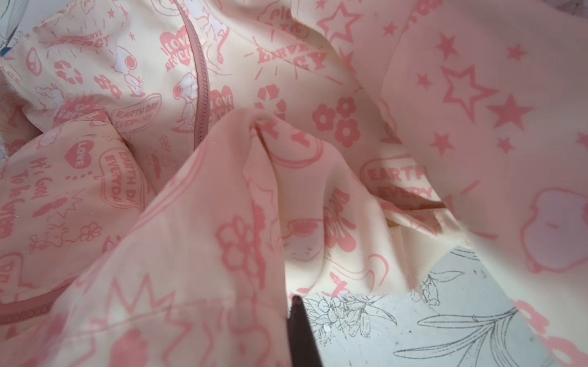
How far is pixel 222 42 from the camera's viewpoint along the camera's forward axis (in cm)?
20.5

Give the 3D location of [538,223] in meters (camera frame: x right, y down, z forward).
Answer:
(0.096, 0.014, 0.112)

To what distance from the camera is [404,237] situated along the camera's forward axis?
0.170 meters

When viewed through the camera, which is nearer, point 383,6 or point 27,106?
point 383,6

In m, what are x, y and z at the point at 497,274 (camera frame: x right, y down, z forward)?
(0.082, 0.034, 0.116)

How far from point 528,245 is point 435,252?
0.062 meters

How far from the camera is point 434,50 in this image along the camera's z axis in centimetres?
12.8

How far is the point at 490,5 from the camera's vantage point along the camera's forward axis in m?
0.120

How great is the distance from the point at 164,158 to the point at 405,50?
0.754ft

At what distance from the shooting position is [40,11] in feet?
1.140

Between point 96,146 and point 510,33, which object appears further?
point 96,146

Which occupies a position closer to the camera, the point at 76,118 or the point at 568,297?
the point at 568,297

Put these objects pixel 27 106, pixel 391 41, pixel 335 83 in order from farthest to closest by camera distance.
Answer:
pixel 27 106 → pixel 335 83 → pixel 391 41

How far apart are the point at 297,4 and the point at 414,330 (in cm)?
21.5

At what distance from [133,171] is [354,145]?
0.216 m

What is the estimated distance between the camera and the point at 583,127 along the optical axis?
4.50 inches

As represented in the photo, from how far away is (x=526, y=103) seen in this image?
0.119 meters

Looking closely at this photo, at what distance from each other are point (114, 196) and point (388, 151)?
23.0cm

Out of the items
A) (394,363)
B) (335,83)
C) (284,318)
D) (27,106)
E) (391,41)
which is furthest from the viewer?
(27,106)

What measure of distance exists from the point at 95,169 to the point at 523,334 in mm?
337

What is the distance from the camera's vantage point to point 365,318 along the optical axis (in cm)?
20.6

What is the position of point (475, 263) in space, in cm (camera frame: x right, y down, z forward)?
(10.8, 4.4, 17.0)

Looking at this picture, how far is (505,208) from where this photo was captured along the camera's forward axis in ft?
0.377
